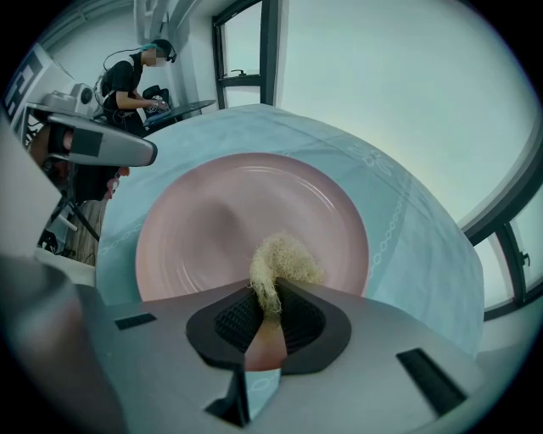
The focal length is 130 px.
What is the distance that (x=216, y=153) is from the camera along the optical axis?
0.847 ft

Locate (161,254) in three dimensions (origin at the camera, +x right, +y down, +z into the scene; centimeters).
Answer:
(-12.3, 4.4, 11.5)

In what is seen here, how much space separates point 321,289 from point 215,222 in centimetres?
14.3

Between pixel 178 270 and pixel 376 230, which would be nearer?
pixel 178 270

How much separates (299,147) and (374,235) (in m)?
0.254

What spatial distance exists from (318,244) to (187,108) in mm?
1539

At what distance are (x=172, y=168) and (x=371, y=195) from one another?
0.412 m

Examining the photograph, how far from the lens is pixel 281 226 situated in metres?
0.164

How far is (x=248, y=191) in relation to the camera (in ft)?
0.624

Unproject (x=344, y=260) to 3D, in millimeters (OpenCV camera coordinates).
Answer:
(82, 50, 127)

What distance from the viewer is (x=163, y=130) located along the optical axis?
1.288 feet

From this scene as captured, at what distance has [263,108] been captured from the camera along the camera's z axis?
0.549 m

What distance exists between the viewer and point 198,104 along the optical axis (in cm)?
89.9

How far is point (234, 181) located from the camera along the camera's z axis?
0.644ft

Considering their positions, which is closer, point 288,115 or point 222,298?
point 222,298

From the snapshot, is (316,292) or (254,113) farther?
(254,113)

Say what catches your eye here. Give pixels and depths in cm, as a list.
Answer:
- plate (246, 220): 16.6 cm

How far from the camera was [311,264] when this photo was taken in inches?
5.24
